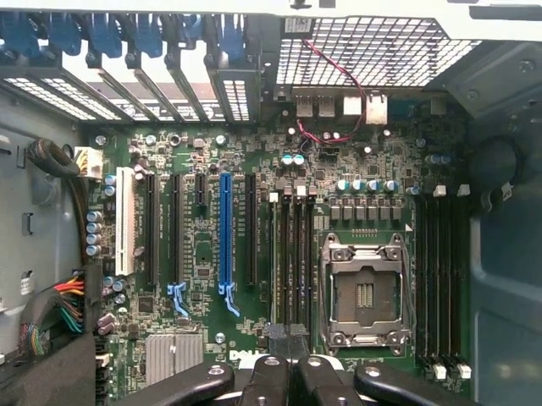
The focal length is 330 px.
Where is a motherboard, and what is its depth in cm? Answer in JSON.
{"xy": [235, 233], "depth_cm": 28.2}
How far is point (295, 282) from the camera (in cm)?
28.0
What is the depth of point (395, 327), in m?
0.278
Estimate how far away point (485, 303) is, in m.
0.267
